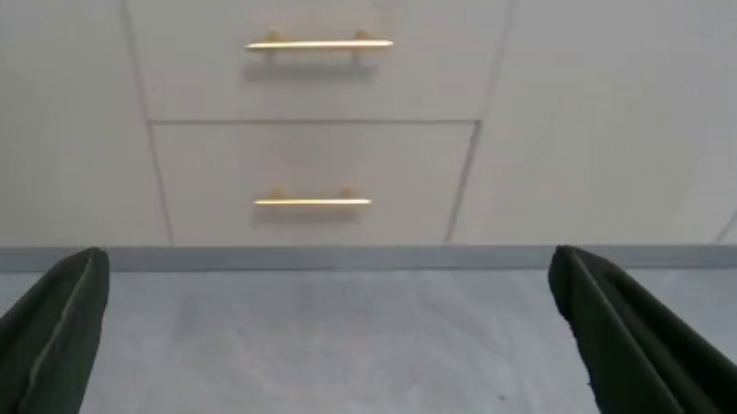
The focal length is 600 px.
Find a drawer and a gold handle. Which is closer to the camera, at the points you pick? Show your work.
Drawer: at (394, 160), depth ~ 80.4 cm
Gold handle: at (362, 42), depth ~ 65.5 cm
Compare the depths: 65.5 < 80.4
Closer to the camera: gold handle
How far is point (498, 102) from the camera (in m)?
0.738
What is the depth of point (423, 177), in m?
0.825
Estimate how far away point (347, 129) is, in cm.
76.2
